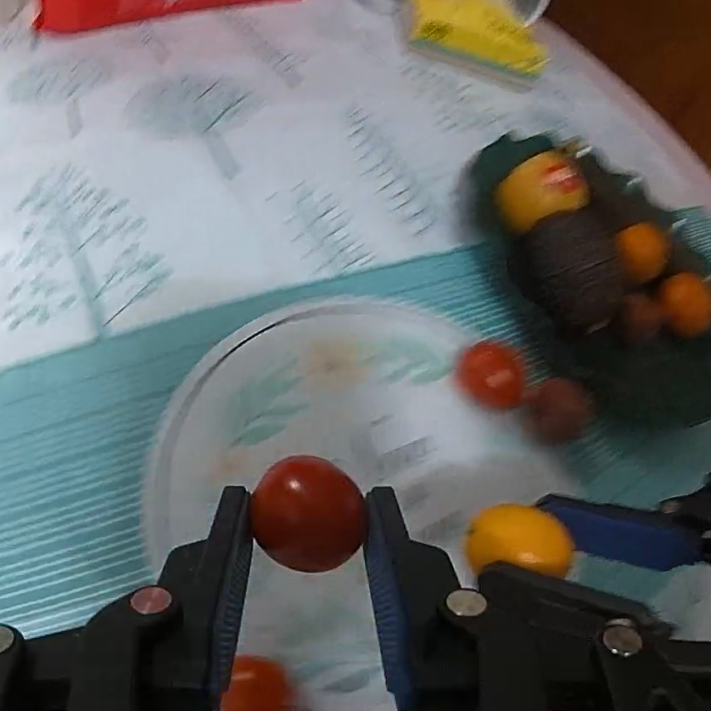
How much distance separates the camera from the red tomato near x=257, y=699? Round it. Looks like 15 centimetres.
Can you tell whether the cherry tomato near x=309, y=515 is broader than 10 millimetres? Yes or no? yes
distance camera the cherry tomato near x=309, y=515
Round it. Somewhere near 11 centimetres.
